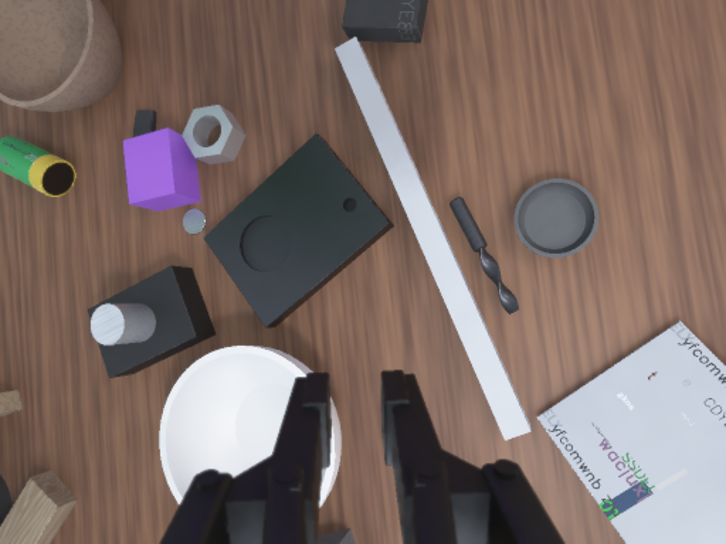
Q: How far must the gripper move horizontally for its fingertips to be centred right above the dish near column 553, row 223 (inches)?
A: 4
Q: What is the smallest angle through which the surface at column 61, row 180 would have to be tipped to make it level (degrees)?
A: 90
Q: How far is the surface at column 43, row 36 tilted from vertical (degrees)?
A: 28
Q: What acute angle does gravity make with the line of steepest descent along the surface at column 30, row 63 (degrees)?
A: 27
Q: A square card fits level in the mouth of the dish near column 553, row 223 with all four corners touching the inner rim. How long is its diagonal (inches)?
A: 2
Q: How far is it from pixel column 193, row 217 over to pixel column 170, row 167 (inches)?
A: 2
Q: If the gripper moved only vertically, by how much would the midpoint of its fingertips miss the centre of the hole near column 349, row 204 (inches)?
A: 5
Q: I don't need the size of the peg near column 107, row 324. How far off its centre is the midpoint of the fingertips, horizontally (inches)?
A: 9
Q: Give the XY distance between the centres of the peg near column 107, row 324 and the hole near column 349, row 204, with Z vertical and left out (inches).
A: 7
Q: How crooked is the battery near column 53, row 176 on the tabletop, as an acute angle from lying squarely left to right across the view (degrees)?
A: 25
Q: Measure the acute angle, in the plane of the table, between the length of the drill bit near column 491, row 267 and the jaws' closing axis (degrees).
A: 66
